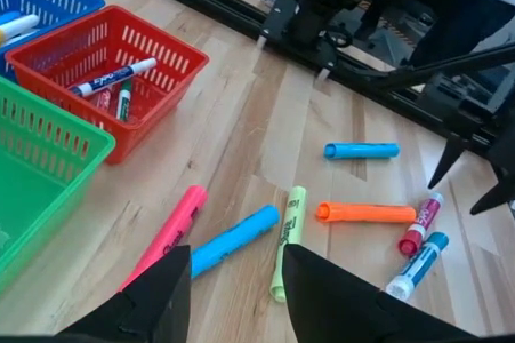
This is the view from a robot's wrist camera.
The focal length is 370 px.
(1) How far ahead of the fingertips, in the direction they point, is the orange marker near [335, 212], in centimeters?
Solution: 23.0 cm
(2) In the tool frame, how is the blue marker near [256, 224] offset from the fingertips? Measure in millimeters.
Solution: right 30 mm; down 68 mm; forward 181 mm
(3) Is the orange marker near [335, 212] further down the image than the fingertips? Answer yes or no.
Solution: no
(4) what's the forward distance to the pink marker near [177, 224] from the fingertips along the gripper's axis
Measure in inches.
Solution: 6.1 in
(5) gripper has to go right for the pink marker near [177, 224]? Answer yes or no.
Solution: no
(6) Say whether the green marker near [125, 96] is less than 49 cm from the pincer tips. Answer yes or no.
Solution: yes
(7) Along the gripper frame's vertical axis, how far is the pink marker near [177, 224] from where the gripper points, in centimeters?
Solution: down 5.6 cm
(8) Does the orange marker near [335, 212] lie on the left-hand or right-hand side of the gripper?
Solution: right
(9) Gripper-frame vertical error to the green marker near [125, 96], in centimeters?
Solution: up 2.7 cm
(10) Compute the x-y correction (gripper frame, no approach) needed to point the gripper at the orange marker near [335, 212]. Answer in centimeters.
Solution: right 11.1 cm; down 7.6 cm
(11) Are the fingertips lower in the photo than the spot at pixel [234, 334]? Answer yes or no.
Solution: no
